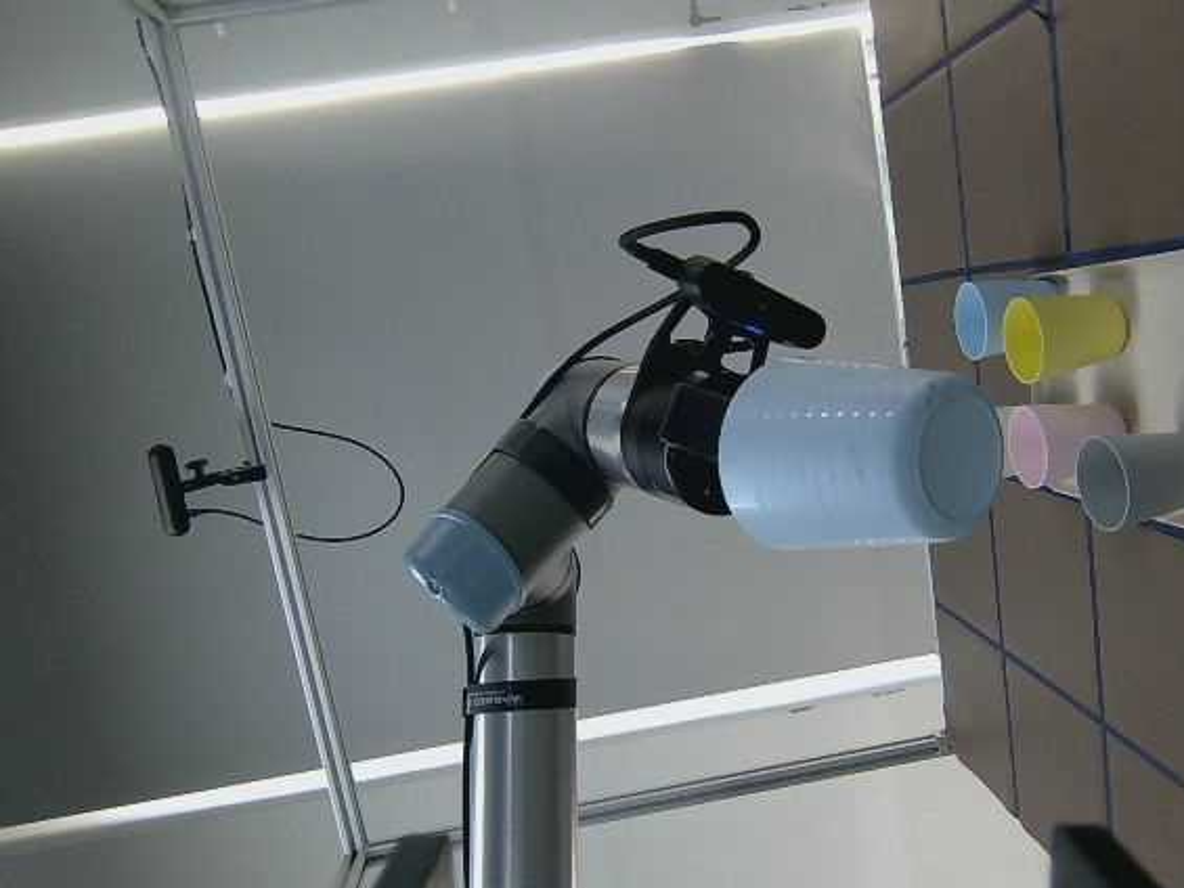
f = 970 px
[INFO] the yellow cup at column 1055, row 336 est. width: 6.5 cm.
